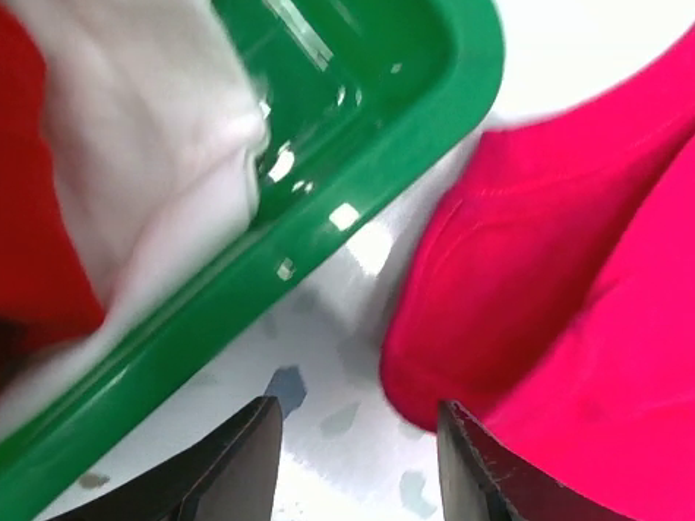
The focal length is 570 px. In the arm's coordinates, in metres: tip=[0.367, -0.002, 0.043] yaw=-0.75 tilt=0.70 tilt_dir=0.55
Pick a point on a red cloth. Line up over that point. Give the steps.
Red cloth: pixel (0, 287)
Going straight down, the gripper lands at: (338, 379)
Offset right in the image ≈ -0.066 m
Offset up in the image ≈ 0.038 m
Image right, in the arm's axes = (cos(yaw), sin(yaw)) = (cos(-0.75), sin(-0.75)) = (0.732, -0.682)
Image up, in the arm's axes = (-sin(yaw), cos(yaw)) = (0.682, 0.732)
Move = offset right * image right + offset up * image up = -0.066 * (0.732, -0.682) + 0.038 * (0.682, 0.732) = (-0.022, 0.073) m
Target = tip + move = (0.367, -0.002) + (-0.022, 0.073) = (0.345, 0.071) m
Length of the move = sqrt((-0.022)^2 + 0.073^2) = 0.076 m
Lined up before the move (within 0.02 m)? 0.076 >= 0.02, so no
